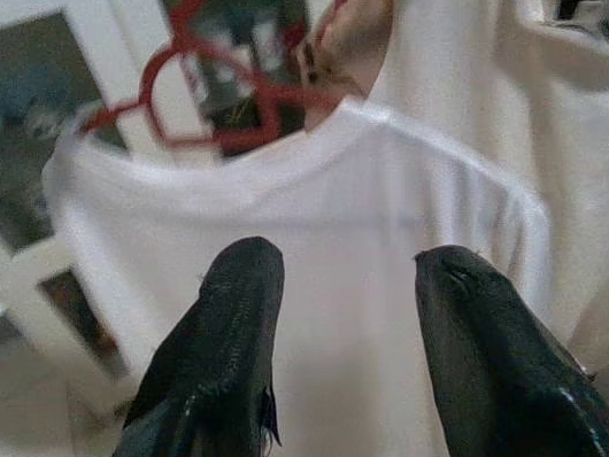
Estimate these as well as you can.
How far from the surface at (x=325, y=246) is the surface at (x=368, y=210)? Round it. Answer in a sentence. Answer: From the surface at (x=368, y=210) to the surface at (x=325, y=246) it is 4 centimetres.
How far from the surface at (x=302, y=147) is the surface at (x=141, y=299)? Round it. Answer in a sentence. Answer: From the surface at (x=141, y=299) to the surface at (x=302, y=147) it is 22 centimetres.
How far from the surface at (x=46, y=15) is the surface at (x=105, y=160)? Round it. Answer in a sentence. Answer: From the surface at (x=105, y=160) to the surface at (x=46, y=15) it is 41 centimetres.
